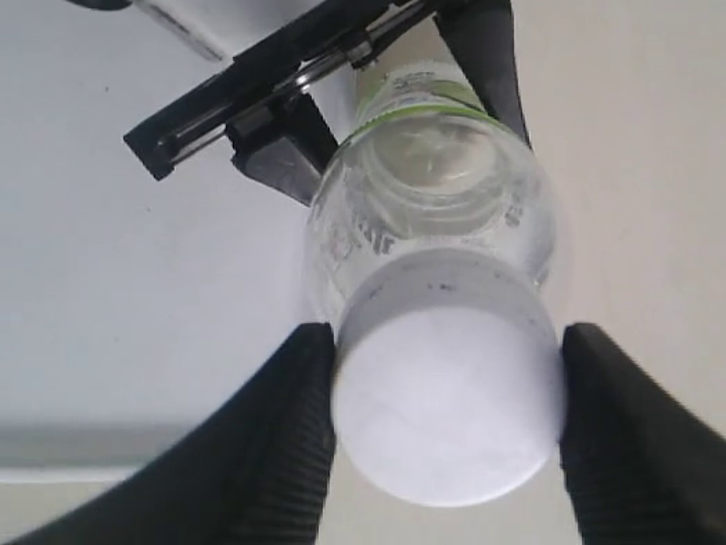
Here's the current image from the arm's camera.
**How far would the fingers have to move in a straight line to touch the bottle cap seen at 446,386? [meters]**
about 0.021m

